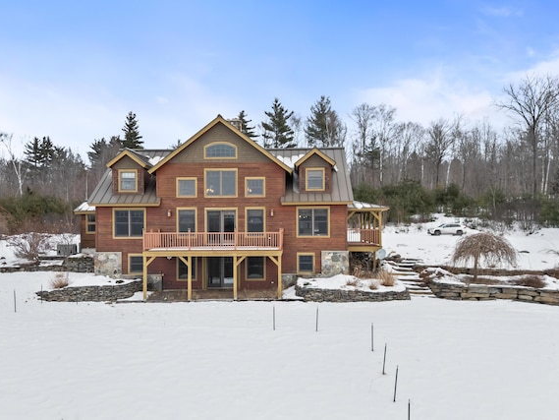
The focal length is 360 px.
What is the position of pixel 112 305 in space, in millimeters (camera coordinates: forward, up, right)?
(15979, -4298, -7537)

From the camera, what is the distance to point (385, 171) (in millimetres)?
50989

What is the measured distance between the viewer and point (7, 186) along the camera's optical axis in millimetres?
57044

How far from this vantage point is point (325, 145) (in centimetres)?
4816

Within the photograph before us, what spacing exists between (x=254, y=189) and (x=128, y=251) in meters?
7.51

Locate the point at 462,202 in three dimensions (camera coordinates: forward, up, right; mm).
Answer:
(37203, 813, 18886)

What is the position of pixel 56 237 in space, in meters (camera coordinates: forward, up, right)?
(28.78, -2.24, -18.17)

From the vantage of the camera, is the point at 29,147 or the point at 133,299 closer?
the point at 133,299

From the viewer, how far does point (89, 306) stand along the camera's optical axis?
51.9 feet

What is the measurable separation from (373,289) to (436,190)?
26.9 metres

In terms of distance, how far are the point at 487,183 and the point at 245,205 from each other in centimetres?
4487

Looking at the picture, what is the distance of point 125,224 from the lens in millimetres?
18937

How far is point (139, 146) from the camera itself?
51.3 metres

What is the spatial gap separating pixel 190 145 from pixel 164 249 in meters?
5.68

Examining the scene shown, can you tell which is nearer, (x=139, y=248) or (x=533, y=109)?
(x=139, y=248)

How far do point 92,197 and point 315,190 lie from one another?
11.9 m

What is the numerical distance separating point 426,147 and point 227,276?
146 ft

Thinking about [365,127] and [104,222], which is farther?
[365,127]

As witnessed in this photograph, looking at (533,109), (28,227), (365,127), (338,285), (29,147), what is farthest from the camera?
(29,147)

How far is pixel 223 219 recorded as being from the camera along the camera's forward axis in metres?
19.1

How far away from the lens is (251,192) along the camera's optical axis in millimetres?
19073

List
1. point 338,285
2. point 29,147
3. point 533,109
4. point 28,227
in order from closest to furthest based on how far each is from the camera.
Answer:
point 338,285 → point 28,227 → point 533,109 → point 29,147

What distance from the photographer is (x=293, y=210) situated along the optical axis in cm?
1894
